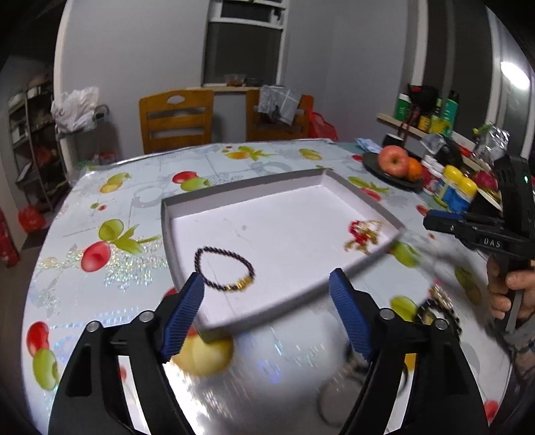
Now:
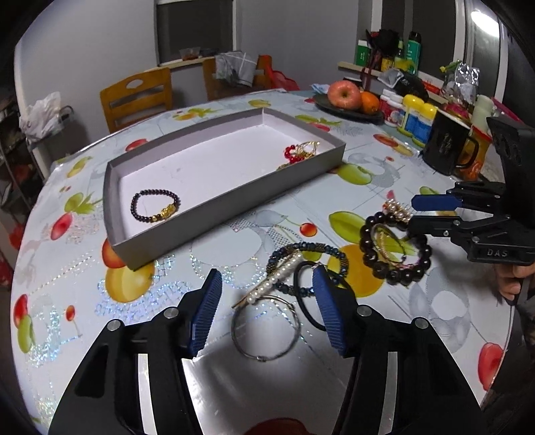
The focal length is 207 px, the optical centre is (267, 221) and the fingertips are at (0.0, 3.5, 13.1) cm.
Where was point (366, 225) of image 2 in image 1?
[418, 311]
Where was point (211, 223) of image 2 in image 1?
[295, 306]
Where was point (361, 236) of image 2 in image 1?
[414, 320]
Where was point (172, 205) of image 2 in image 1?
[248, 276]
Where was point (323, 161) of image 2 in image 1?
[386, 244]
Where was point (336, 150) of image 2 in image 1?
[398, 235]
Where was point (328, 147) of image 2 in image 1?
[391, 229]
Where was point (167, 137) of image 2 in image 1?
[230, 185]
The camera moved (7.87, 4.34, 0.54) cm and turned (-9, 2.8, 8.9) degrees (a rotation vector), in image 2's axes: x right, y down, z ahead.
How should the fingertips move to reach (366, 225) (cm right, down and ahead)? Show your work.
Match in image 1: (418, 311)
Lens distortion: too large to triangulate
Depth by eye ≈ 18.5 cm
Right of the camera ≈ 9.6 cm
Down from the camera ≈ 0.4 cm
Offset = (right, down, depth) - fingertips = (9.6, 0.4, 18.5) - (0.0, 3.5, 13.1) = (9.6, -3.1, 5.4) cm
Would the fingertips close on that exact spot? no
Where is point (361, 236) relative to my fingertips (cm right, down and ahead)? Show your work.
Match in image 1: (414, 320)
Lens distortion: too large to triangulate
Depth by eye ≈ 17.8 cm
Right of the camera ≈ 8.8 cm
Down from the camera ≈ 1.5 cm
Offset = (right, down, depth) - fingertips = (8.8, 1.5, 17.8) - (0.0, 3.5, 13.1) = (8.8, -2.0, 4.7) cm
Would the fingertips close on that exact spot? no
